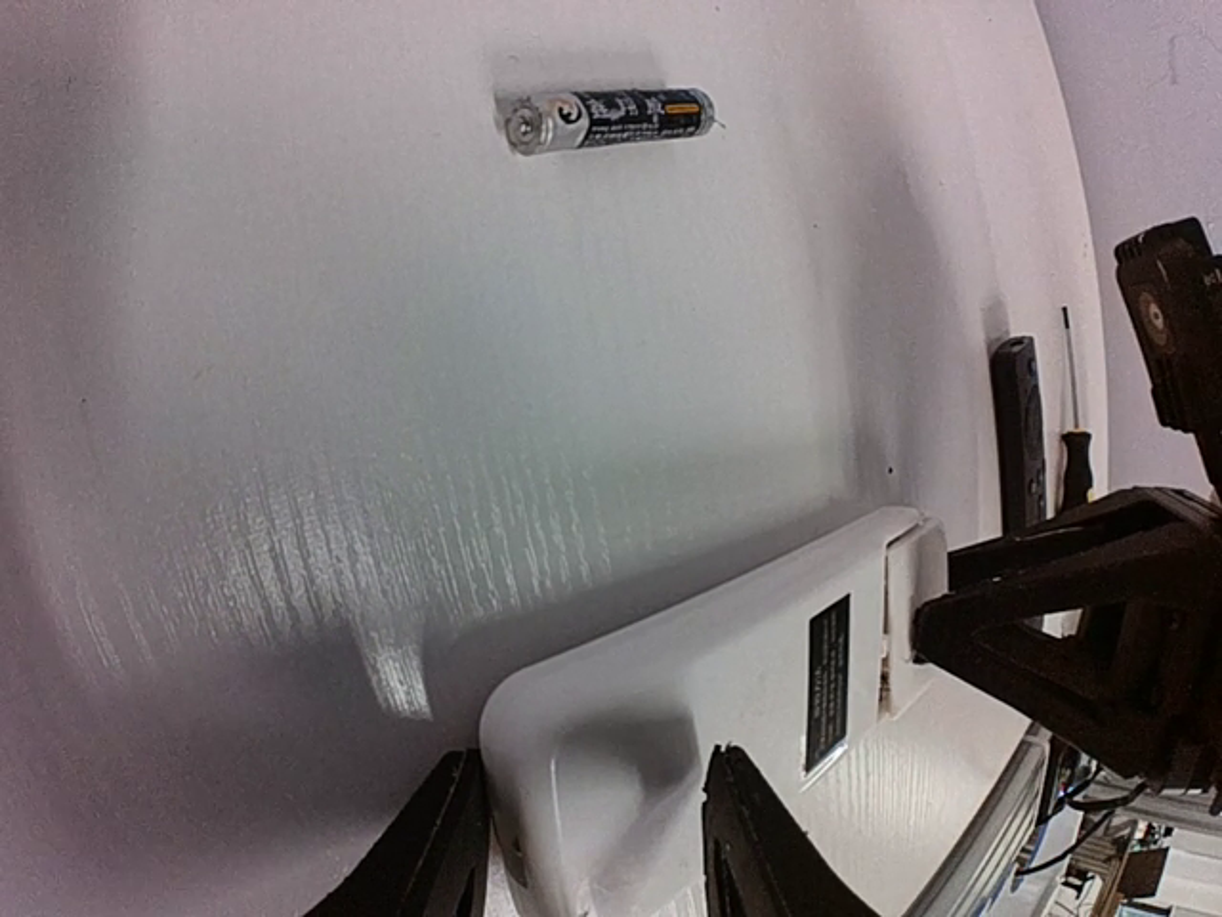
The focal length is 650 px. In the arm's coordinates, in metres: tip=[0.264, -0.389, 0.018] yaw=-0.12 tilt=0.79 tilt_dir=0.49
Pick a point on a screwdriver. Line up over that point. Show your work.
Screwdriver: at (1079, 478)
Going straight down, the gripper lands at: (592, 783)
Error right in the picture ≈ 0.353 m
Error up in the picture ≈ 0.030 m
Picture right, in the arm's axes = (cos(yaw), sin(yaw)) = (cos(-0.12), sin(-0.12)) = (0.993, -0.120)
Picture up, in the arm's axes = (-sin(yaw), cos(yaw)) = (0.120, 0.993)
Move = error right · picture right + error up · picture up = 0.353 · (0.993, -0.120) + 0.030 · (0.120, 0.993) = (0.354, -0.013) m
Target = tip + move = (0.264, -0.389) + (0.354, -0.013) = (0.618, -0.402) m
Length of the move = √(0.354² + (-0.013)²) = 0.354 m
Lined up before the move (within 0.02 m)? 0.354 ≥ 0.02, so no
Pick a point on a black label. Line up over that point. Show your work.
Black label: at (829, 625)
Going straight down, the gripper lands at: (592, 783)
Error right in the picture ≈ 0.056 m
Error up in the picture ≈ 0.016 m
Picture right, in the arm's axes = (cos(yaw), sin(yaw)) = (cos(-0.12), sin(-0.12)) = (0.993, -0.120)
Picture up, in the arm's axes = (-sin(yaw), cos(yaw)) = (0.120, 0.993)
Move = error right · picture right + error up · picture up = 0.056 · (0.993, -0.120) + 0.016 · (0.120, 0.993) = (0.058, 0.009) m
Target = tip + move = (0.264, -0.389) + (0.058, 0.009) = (0.322, -0.380) m
Length of the move = √(0.058² + 0.009²) = 0.059 m
Lined up before the move (within 0.02 m)? 0.059 ≥ 0.02, so no
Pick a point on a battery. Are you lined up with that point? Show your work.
Battery: at (548, 123)
Going straight down, the gripper lands at: (592, 783)
Error right in the picture ≈ -0.005 m
Error up in the picture ≈ 0.102 m
Picture right, in the arm's axes = (cos(yaw), sin(yaw)) = (cos(-0.12), sin(-0.12)) = (0.993, -0.120)
Picture up, in the arm's axes = (-sin(yaw), cos(yaw)) = (0.120, 0.993)
Move = error right · picture right + error up · picture up = -0.005 · (0.993, -0.120) + 0.102 · (0.120, 0.993) = (0.007, 0.102) m
Target = tip + move = (0.264, -0.389) + (0.007, 0.102) = (0.271, -0.287) m
Length of the move = √(0.007² + 0.102²) = 0.102 m
Lined up (within 0.02 m)? 0.102 ≥ 0.02, so no
